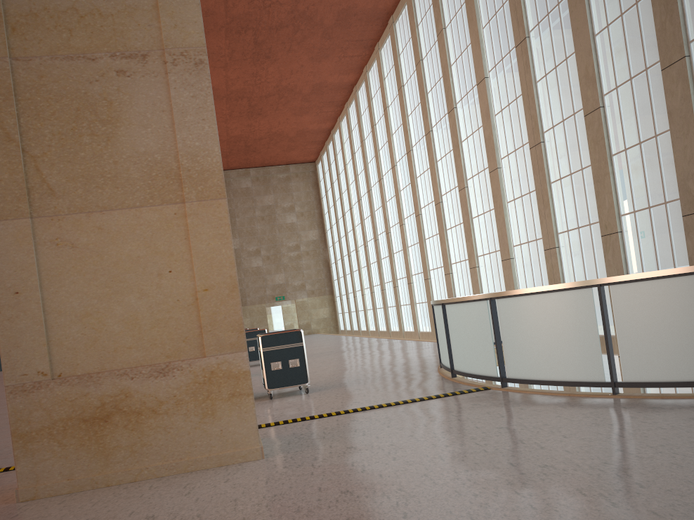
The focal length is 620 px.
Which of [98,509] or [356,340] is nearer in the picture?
[98,509]

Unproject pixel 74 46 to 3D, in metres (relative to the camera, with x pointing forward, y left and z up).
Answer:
(8.30, 3.54, 2.77)

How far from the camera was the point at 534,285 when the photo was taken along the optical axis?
22394 mm

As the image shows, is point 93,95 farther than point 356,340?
No

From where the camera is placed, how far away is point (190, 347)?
26.7 feet

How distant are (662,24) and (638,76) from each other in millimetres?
1421

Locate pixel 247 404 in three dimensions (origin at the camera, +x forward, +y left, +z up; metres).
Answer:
(8.17, 1.33, -1.93)

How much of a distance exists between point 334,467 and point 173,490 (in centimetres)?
189

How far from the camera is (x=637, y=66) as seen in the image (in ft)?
52.9

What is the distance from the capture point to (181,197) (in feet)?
27.4

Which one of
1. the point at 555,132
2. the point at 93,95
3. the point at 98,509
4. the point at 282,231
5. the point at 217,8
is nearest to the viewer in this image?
the point at 98,509

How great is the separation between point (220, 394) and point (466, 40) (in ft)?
71.4

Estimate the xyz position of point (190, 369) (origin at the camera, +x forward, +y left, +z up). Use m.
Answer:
(8.09, 2.06, -1.44)

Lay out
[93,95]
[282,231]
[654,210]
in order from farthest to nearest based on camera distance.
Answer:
1. [282,231]
2. [654,210]
3. [93,95]

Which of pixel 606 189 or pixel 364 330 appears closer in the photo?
pixel 606 189

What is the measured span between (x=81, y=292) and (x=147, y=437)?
2.06m

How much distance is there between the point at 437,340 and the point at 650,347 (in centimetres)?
746

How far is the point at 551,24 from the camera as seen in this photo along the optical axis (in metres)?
19.8

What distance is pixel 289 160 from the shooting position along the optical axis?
62040mm

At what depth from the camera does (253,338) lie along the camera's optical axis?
2646 cm

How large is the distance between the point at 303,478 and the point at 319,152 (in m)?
55.5

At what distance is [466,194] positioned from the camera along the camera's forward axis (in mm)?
27277

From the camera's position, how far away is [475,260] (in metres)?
27.0
